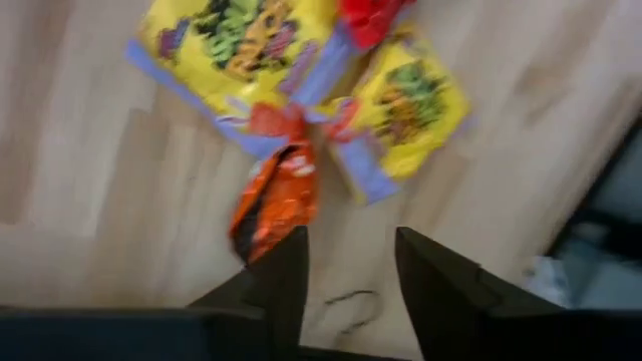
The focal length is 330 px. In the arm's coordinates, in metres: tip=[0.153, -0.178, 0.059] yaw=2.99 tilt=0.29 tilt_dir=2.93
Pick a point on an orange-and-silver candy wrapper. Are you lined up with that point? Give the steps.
Orange-and-silver candy wrapper: pixel (277, 205)
Going straight down, the gripper lands at: (313, 184)
Offset right in the image ≈ -0.019 m
Offset up in the image ≈ -0.007 m
Image right, in the arm's axes = (cos(yaw), sin(yaw)) = (cos(2.99), sin(2.99)) = (-0.989, 0.151)
Image up, in the arm's axes = (-sin(yaw), cos(yaw)) = (-0.151, -0.989)
Move = offset right × image right + offset up × image up = -0.019 × (-0.989, 0.151) + (-0.007) × (-0.151, -0.989) = (0.020, 0.004) m
Target = tip + move = (0.153, -0.178) + (0.020, 0.004) = (0.173, -0.174) m
Distance to move = √(0.020² + 0.004²) = 0.02040 m
Lined up (within 0.02 m)? 0.02040 ≥ 0.02, so no
